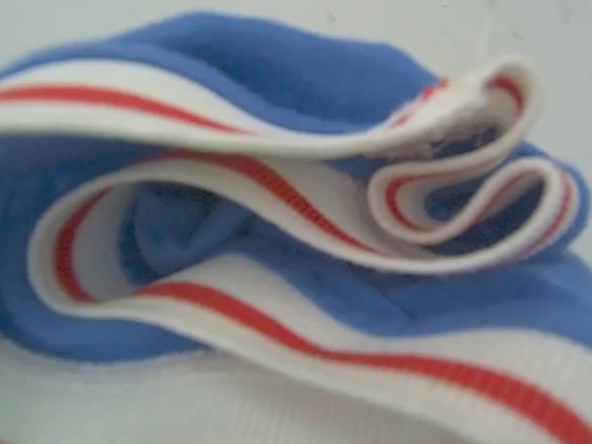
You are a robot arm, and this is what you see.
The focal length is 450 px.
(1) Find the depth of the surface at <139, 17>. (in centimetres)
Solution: The surface at <139, 17> sits about 41.2 centimetres away.
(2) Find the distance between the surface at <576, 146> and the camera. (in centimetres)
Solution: Around 54.3 centimetres.
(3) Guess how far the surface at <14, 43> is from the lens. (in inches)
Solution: It's about 15.8 inches away.
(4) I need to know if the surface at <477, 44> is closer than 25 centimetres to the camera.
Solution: nope
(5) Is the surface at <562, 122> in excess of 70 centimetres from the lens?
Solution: nope
